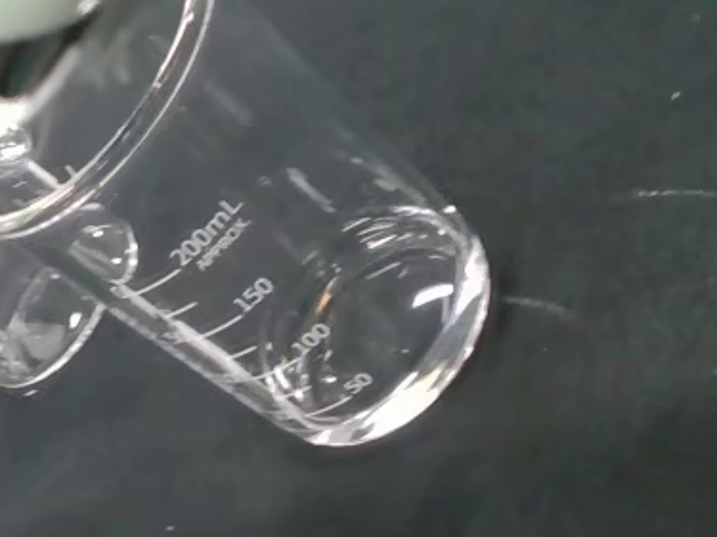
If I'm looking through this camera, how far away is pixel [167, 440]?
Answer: I'd estimate 30.5 centimeters.
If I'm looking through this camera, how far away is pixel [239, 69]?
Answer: I'd estimate 20.9 centimeters.
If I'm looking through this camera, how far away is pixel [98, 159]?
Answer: I'd estimate 19.3 centimeters.
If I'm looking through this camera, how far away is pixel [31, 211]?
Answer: I'd estimate 20.0 centimeters.
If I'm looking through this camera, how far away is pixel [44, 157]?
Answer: I'd estimate 24.9 centimeters.
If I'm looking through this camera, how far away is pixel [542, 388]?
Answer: I'd estimate 23.5 centimeters.
